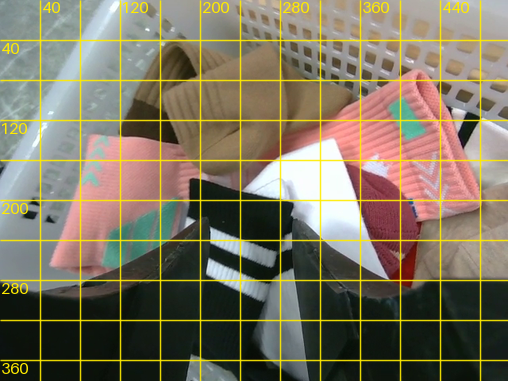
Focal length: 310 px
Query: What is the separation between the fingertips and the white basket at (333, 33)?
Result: 0.118 m
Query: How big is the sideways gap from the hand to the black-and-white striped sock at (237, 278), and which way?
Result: Left by 0.008 m
